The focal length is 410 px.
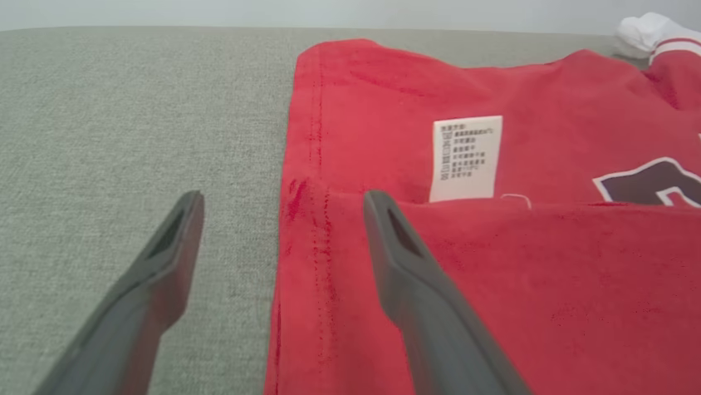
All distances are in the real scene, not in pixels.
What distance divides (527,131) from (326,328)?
6.64 inches

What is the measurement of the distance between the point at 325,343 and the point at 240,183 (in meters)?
0.085

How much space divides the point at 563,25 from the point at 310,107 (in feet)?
1.653

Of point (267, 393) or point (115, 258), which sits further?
point (115, 258)

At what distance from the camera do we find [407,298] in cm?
8.2

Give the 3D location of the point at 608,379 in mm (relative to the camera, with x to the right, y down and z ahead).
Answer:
(80, 57, 137)

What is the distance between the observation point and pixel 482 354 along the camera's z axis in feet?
0.226

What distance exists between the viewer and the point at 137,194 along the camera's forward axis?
0.549 feet

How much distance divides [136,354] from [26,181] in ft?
0.517

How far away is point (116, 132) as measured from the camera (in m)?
0.197

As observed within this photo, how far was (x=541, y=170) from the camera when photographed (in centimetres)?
21.5

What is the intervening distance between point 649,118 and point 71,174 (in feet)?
1.038

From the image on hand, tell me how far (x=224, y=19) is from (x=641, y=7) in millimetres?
548

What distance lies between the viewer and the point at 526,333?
0.146 metres

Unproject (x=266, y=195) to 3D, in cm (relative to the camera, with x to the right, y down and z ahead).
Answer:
(-3.8, -0.1, 17.7)

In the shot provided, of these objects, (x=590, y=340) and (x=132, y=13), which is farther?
(x=132, y=13)

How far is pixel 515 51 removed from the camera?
1.083 ft

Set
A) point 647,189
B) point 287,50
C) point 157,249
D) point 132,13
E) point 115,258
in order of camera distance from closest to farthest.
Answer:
point 157,249 → point 115,258 → point 647,189 → point 287,50 → point 132,13

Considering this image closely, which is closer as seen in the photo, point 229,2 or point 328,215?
point 328,215

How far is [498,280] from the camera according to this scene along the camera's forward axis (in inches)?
6.31

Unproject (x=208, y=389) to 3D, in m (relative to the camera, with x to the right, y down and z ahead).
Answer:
(-0.044, 0.061, 0.120)

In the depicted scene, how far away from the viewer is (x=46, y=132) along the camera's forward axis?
19.2 centimetres

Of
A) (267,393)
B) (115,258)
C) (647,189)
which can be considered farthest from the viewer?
(647,189)
